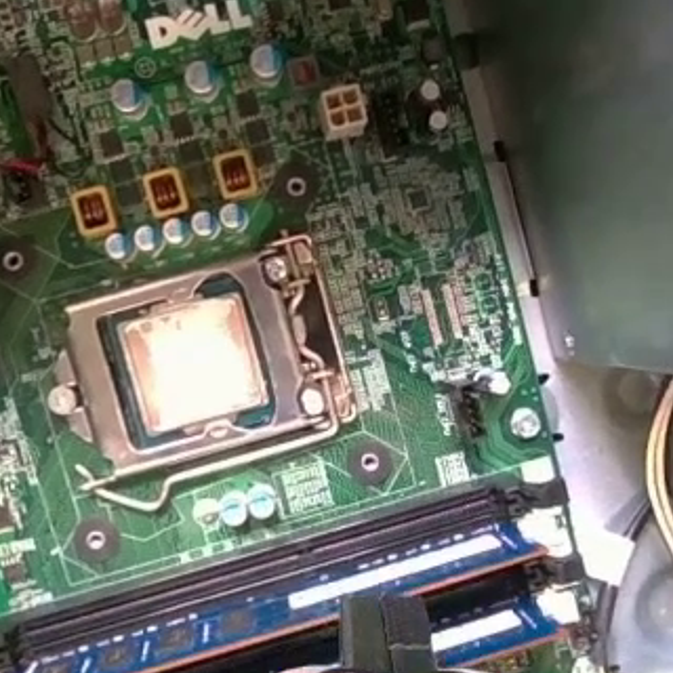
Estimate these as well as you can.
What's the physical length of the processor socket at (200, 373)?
0.073 meters
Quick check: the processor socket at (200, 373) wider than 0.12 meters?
No
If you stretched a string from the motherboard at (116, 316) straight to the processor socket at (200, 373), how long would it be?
0.026 meters
